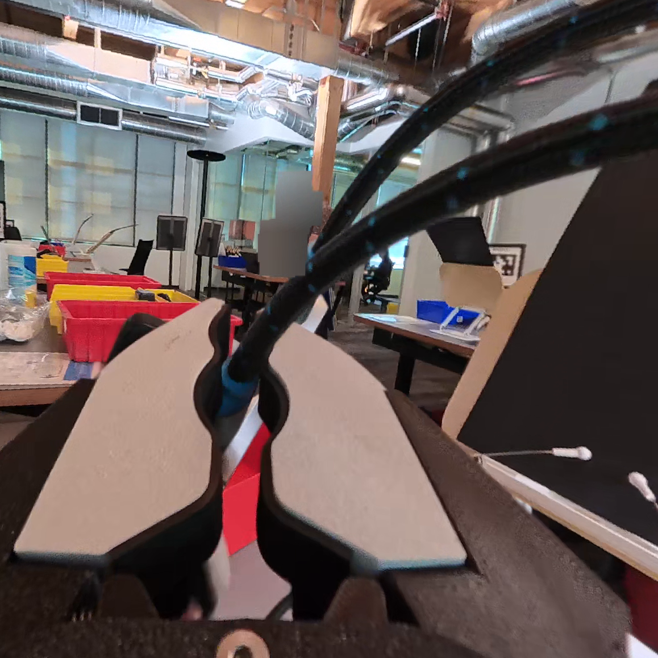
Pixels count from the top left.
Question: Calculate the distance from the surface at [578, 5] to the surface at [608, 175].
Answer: 133.2 inches.

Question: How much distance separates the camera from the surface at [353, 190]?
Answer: 4.7 inches.

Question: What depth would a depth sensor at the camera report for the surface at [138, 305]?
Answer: 48.1 inches.

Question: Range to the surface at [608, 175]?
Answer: 21.9 inches.

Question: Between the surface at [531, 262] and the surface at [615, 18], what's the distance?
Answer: 217.0 inches.

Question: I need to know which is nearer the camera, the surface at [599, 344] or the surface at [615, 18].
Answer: The surface at [615, 18].

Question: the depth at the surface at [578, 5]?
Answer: 125.3 inches.

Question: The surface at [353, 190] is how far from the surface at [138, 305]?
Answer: 48.8 inches.

